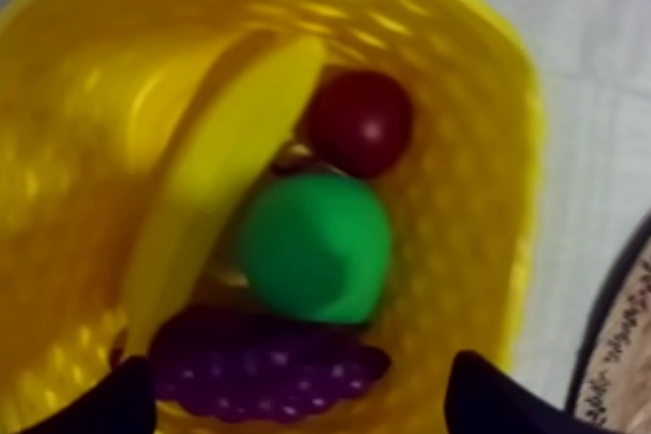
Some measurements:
From the camera's view, is it untrue that the green pear at (316, 250) is not to the left of the banana at (212, 174)? Answer: no
If the banana at (212, 174) and the green pear at (316, 250) were packed in a box in reverse order from how the photo shows them, which side would the green pear at (316, 250) be on, right or left? Answer: left
